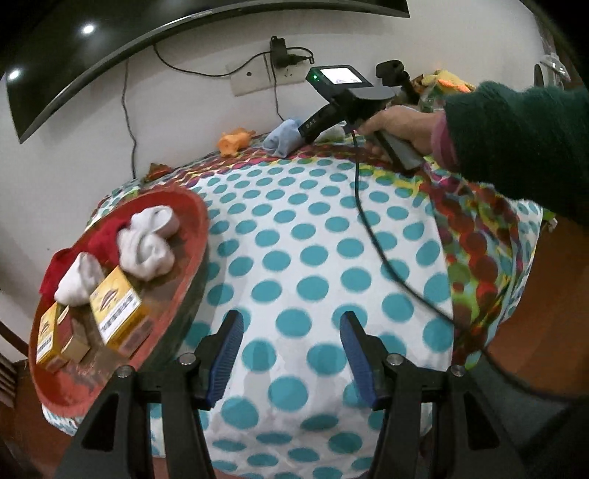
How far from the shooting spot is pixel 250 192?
11.64 inches

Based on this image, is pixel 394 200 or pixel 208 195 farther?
pixel 208 195

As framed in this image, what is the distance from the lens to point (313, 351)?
0.14 metres

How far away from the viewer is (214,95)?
15.20 inches

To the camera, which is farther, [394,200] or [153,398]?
[394,200]

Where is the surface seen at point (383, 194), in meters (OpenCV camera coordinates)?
(0.108, -0.070, 0.242)

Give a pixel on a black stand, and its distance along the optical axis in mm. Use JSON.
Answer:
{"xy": [398, 74], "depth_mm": 384}

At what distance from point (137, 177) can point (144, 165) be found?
0.124 ft

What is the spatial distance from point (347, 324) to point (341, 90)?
0.29 m

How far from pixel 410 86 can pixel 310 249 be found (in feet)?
1.92

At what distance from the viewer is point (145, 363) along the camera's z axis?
0.11 metres

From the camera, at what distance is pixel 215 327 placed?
16.2 cm

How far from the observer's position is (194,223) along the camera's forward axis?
0.844ft

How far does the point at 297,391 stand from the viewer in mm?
121

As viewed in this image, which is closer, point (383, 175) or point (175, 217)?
point (175, 217)

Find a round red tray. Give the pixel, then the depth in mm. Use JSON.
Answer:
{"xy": [183, 235], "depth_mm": 252}

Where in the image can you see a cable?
(368, 228)

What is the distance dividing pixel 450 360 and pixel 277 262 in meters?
0.16

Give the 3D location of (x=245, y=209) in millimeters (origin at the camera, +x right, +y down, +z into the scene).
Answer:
(-54, -54, 267)

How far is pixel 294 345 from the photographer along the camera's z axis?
0.14 meters
